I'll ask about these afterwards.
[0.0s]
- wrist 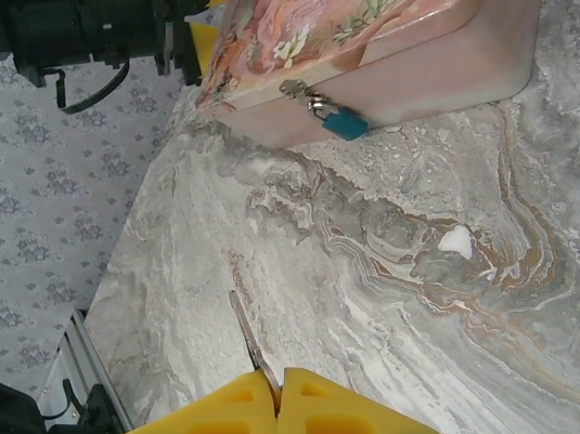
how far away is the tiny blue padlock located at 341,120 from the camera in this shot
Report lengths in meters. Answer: 0.303 m
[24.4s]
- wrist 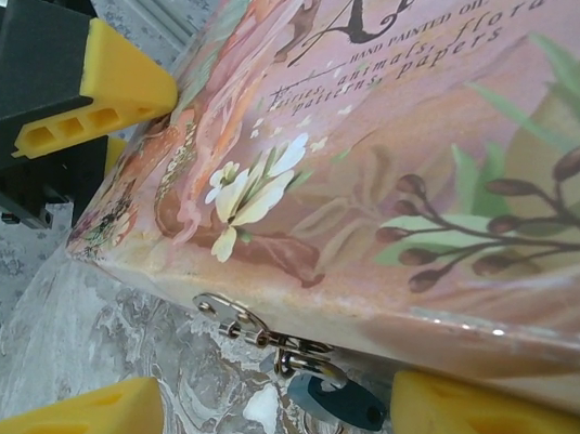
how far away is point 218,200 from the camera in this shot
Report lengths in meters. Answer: 0.102 m
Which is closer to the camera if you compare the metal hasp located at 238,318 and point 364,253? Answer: Point 364,253
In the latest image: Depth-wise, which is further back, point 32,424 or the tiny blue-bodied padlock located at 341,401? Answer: The tiny blue-bodied padlock located at 341,401
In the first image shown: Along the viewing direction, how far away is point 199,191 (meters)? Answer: 0.506 m
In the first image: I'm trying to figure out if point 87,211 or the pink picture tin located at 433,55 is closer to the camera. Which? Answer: The pink picture tin located at 433,55
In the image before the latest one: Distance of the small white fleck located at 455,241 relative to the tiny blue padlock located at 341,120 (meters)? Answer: 0.115 m
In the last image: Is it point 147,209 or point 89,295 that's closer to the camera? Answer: Point 147,209
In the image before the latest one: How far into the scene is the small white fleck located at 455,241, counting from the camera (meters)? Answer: 0.251 m
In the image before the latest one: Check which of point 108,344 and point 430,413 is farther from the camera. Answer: Point 108,344
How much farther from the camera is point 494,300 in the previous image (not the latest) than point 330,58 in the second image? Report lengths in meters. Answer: 0.120 m
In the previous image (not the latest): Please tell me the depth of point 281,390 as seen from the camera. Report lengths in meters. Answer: 0.078 m
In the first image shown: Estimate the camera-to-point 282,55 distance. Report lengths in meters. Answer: 0.296 m
